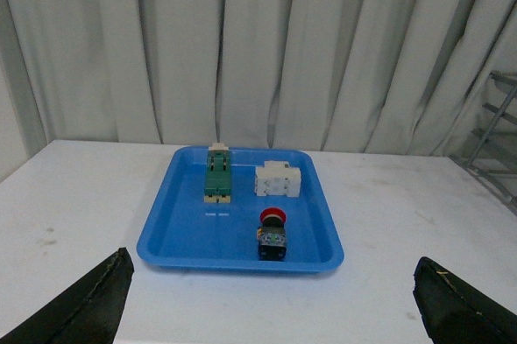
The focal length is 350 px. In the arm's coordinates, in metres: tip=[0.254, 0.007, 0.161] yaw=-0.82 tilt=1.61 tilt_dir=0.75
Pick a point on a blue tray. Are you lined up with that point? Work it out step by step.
Blue tray: pixel (175, 236)
Where the gripper would land if lowered straight down: below the image
Error right in the image ≈ -0.089 m
Error up in the image ≈ 0.334 m
Image right, in the arm's axes = (cos(yaw), sin(yaw)) = (cos(-0.82), sin(-0.82)) = (0.682, -0.731)
Image up, in the arm's axes = (-sin(yaw), cos(yaw)) = (0.731, 0.682)
Move = error right × image right + error up × image up = -0.089 × (0.682, -0.731) + 0.334 × (0.731, 0.682) = (0.183, 0.293) m
Target = tip + move = (0.254, 0.007) + (0.183, 0.293) = (0.437, 0.300) m
Length of the move = √(0.183² + 0.293²) = 0.345 m
Lined up (within 0.02 m)? 0.345 ≥ 0.02, so no
